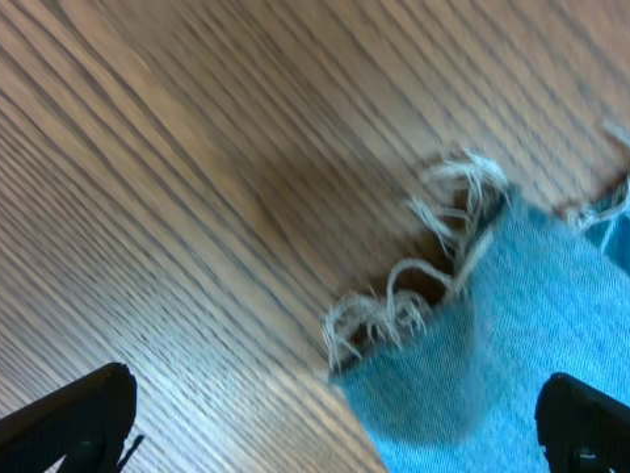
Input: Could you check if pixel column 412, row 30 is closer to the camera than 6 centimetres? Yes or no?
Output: no
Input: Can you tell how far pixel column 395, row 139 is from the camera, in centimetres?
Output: 13.2 centimetres
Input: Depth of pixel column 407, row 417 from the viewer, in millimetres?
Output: 151 millimetres
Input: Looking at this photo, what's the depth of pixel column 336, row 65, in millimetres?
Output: 128 millimetres
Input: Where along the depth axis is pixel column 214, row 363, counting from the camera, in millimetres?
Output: 150 millimetres
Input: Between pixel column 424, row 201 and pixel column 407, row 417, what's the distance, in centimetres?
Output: 7.8 centimetres
